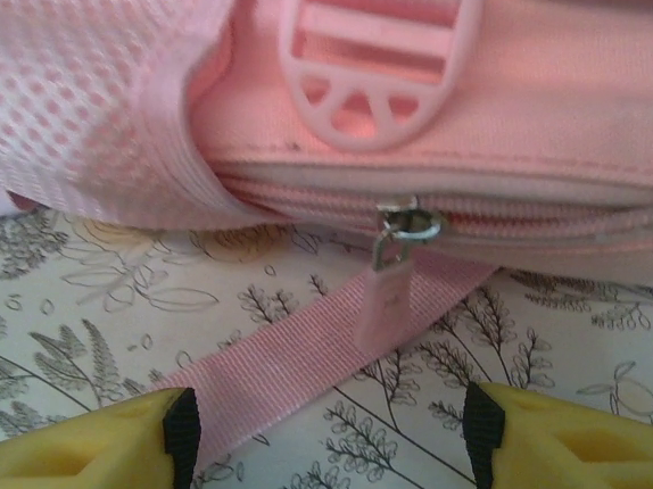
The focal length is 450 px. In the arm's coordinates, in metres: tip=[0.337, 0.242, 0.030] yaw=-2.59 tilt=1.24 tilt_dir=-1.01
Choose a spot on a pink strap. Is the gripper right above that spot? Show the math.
Pink strap: at (289, 363)
Where the gripper would land: (332, 435)
Error right in the picture ~ -0.011 m
Error up in the picture ~ 0.018 m
Picture right, in the arm's axes = (cos(yaw), sin(yaw)) = (cos(-2.59), sin(-2.59)) = (-0.852, -0.524)
Picture up, in the arm's axes = (-sin(yaw), cos(yaw)) = (0.524, -0.852)
Move = error right * picture right + error up * picture up = -0.011 * (-0.852, -0.524) + 0.018 * (0.524, -0.852) = (0.019, -0.010) m
Target = tip + move = (0.337, 0.242) + (0.019, -0.010) = (0.356, 0.232) m
Distance to move = sqrt(0.019**2 + (-0.010)**2) = 0.021 m
Lined up (within 0.02 m)? 0.021 >= 0.02, so no
